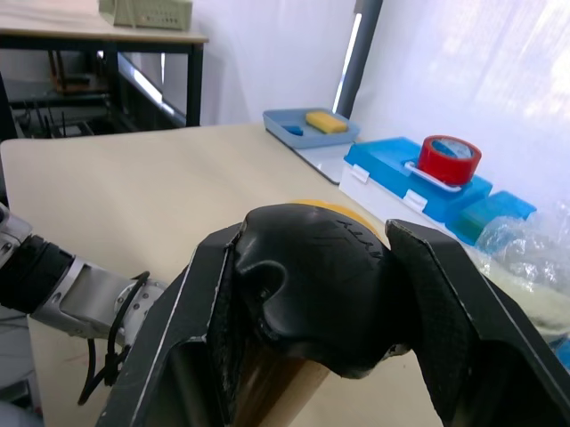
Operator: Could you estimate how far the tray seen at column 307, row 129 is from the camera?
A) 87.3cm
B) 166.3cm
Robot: A
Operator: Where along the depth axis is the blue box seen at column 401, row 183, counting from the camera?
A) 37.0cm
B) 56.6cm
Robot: B
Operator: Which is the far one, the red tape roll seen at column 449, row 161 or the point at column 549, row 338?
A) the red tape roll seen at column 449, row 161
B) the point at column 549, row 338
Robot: A
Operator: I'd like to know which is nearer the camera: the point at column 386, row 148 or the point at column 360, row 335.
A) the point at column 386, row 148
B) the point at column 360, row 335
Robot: B
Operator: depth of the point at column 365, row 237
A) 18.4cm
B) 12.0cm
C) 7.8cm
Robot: C
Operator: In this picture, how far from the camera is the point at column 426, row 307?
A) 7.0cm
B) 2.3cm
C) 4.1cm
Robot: A
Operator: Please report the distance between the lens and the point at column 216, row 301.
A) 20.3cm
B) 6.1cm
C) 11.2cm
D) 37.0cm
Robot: B
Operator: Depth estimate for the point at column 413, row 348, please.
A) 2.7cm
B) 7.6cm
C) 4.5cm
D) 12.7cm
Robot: B
